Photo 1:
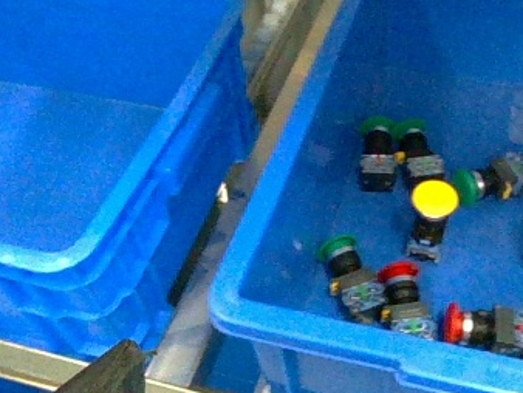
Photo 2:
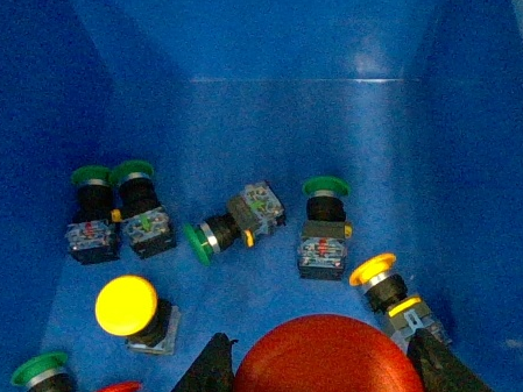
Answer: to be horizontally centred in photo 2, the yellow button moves right.
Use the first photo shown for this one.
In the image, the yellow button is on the right.
